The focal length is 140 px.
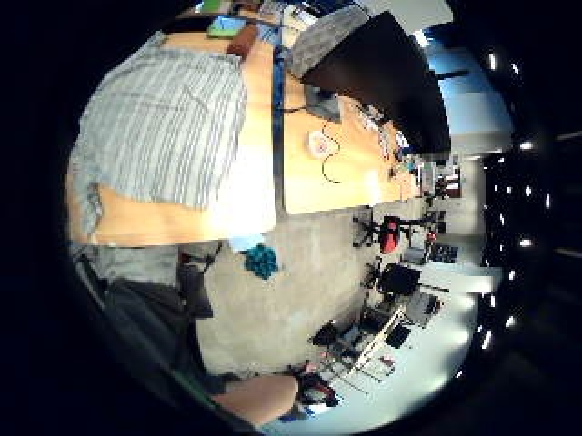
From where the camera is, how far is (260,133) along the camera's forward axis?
41.8 cm

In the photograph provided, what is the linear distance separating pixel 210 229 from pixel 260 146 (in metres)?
0.29

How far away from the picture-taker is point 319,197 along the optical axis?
58.7 centimetres

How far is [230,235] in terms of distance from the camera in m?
0.36

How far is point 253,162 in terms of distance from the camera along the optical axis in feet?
1.33

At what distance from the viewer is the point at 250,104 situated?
0.40 metres

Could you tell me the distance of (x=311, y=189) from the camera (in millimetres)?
570

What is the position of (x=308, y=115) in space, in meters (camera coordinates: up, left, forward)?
(0.373, -0.064, 0.568)

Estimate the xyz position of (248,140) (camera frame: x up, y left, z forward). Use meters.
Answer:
(0.177, 0.139, 0.398)

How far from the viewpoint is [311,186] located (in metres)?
0.57

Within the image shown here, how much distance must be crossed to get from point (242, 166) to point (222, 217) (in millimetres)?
155

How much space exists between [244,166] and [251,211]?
0.14 meters

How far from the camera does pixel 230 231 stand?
0.36 m

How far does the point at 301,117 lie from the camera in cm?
55.2

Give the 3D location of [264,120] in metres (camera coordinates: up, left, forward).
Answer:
(0.260, 0.097, 0.425)
